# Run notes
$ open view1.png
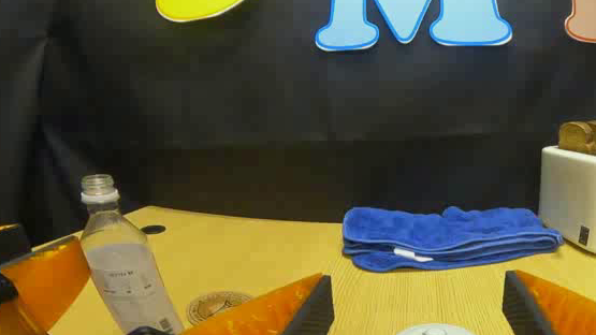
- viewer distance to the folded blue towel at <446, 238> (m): 0.474
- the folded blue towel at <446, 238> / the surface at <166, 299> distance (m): 0.400
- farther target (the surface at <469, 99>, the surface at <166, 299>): surface at <469, 99>
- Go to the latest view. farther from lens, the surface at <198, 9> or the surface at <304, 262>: surface at <198, 9>
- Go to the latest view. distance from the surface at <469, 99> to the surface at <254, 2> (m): 0.488
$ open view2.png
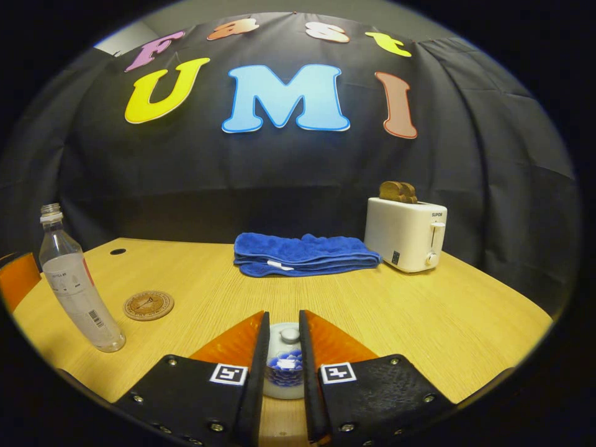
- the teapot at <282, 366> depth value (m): 0.086
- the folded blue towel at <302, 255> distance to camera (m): 0.439
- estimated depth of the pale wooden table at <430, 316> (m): 0.221
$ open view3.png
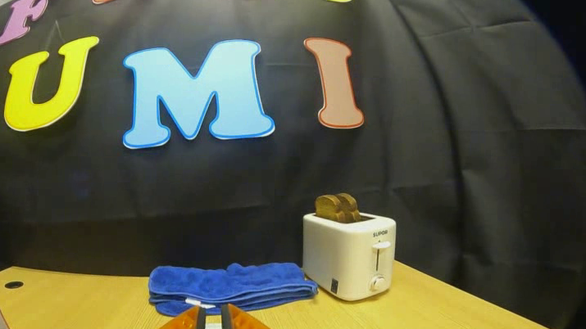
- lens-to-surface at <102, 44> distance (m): 0.542
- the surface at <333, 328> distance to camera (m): 0.344
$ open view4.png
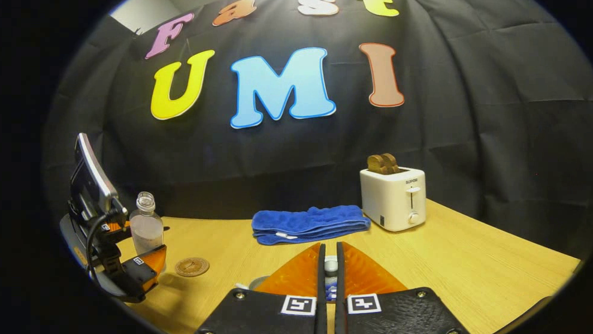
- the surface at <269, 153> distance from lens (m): 0.648
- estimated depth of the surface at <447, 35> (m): 0.457
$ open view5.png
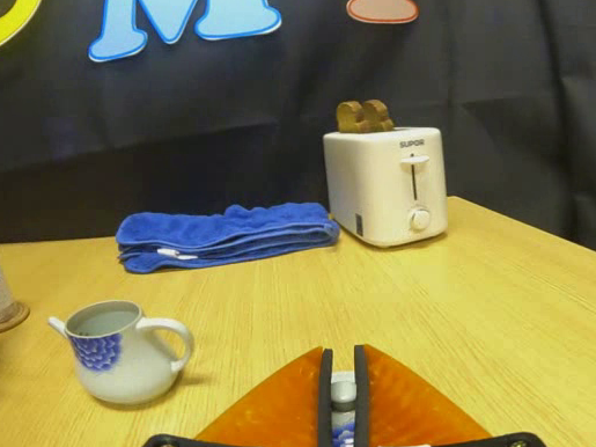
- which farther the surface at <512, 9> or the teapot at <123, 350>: surface at <512, 9>
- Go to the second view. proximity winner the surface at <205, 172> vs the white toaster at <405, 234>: white toaster at <405, 234>
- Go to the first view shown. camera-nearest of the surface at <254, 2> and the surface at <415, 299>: surface at <415, 299>
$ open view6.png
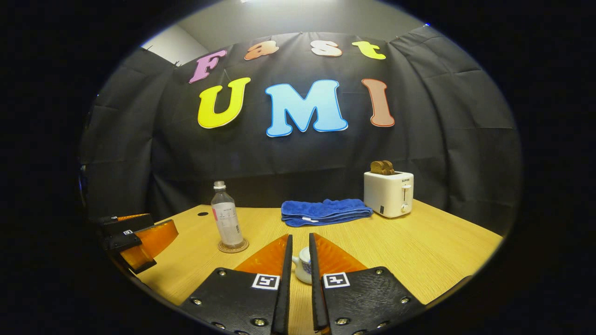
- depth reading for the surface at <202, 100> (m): 0.622
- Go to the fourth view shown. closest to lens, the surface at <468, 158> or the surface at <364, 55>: surface at <468, 158>
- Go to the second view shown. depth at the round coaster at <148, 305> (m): 0.218
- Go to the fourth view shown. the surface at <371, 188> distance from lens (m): 0.515
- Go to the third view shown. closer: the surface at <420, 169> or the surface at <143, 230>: surface at <143, 230>
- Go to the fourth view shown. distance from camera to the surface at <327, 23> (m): 0.617
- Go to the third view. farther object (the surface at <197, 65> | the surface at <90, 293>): surface at <197, 65>
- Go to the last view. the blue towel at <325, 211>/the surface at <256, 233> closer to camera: surface at <256, 233>
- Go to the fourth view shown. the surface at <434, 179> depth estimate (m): 0.608
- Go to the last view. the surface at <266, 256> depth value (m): 0.097
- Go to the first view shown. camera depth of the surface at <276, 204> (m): 0.712
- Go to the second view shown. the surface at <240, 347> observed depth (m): 0.088
